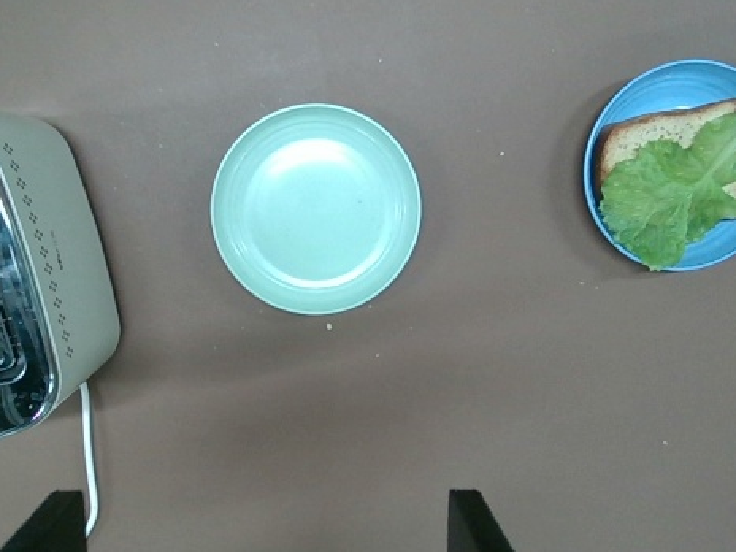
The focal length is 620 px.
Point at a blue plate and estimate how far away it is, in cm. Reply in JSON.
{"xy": [314, 192], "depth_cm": 59.2}
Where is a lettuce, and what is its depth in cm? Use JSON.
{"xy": [663, 199], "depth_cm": 56.4}
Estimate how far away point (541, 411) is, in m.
0.639
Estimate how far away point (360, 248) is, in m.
0.600
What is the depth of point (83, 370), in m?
0.507
